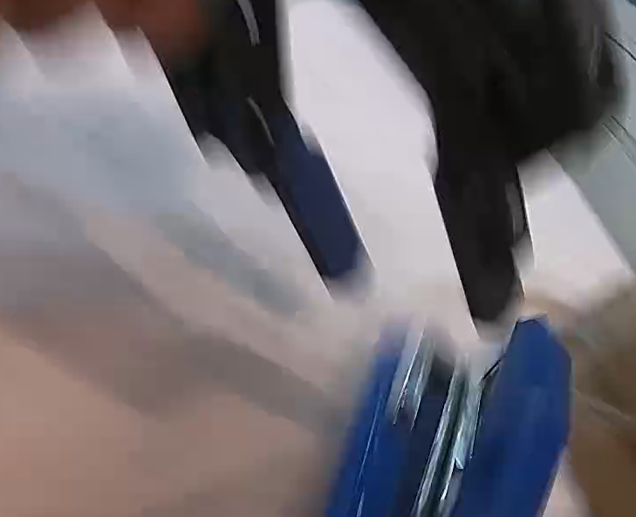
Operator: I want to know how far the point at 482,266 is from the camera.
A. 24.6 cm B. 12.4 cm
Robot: B
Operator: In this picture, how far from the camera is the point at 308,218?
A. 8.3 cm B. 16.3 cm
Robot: B
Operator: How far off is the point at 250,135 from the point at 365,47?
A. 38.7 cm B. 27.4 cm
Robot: A
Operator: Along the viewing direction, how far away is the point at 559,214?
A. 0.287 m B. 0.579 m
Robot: B
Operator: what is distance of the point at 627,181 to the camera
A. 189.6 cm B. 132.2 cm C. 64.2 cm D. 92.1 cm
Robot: D
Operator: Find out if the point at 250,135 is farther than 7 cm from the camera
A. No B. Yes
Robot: B
